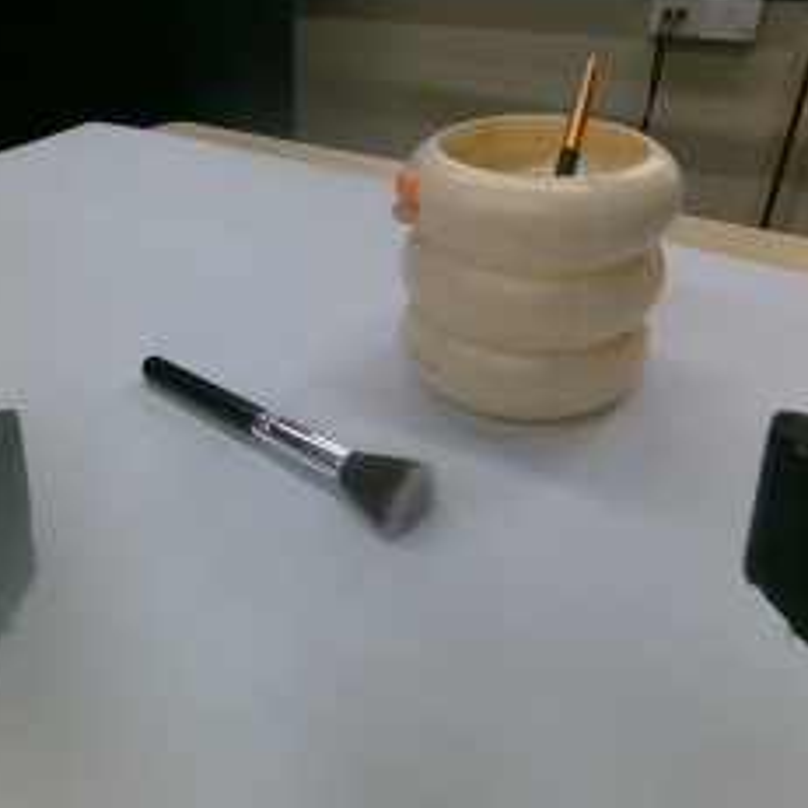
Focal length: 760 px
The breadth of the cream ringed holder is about 95 millimeters.
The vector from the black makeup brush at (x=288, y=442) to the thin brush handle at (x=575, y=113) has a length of 176 millimeters.
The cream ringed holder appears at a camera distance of 261 millimeters.
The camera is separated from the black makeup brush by 286 millimeters.
